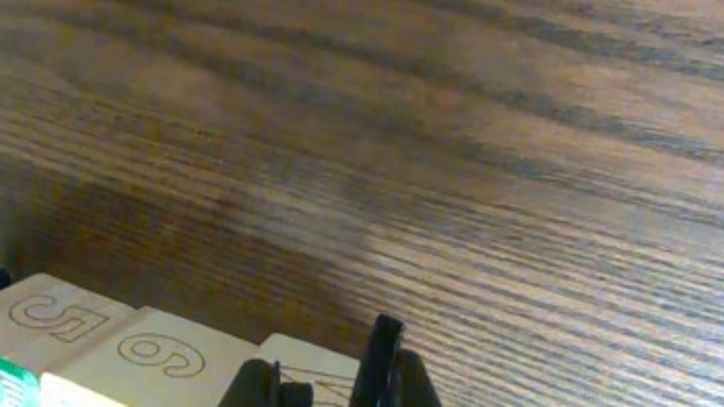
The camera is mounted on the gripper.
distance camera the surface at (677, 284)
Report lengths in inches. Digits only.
4.3
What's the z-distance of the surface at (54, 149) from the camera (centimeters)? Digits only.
14.2
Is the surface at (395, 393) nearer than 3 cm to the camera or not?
no
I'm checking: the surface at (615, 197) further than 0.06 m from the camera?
yes
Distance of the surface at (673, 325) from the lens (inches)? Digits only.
4.4
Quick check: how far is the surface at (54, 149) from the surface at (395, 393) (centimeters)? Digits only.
10.1
